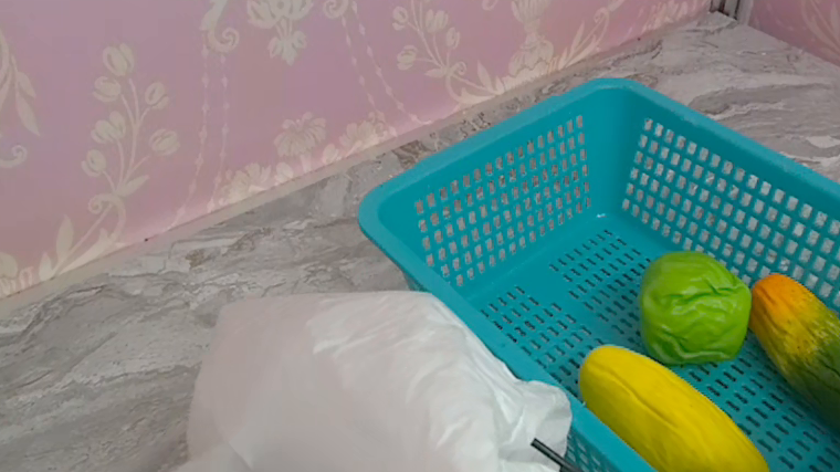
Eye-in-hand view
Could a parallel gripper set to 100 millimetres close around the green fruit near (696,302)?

Yep

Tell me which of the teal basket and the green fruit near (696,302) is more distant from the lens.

The teal basket

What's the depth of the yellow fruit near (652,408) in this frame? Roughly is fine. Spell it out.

Four hundred twenty-five millimetres

